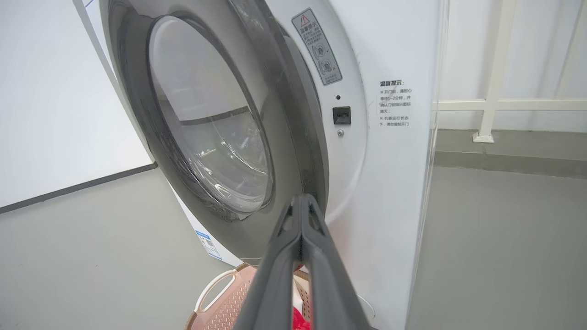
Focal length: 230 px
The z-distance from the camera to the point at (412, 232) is 30 centimeters.
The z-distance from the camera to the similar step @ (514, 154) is 85 centimeters.
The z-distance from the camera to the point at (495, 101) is 90 centimeters.
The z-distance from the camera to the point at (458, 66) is 94 centimeters.
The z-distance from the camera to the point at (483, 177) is 88 centimeters.
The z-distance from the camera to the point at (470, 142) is 99 centimeters.
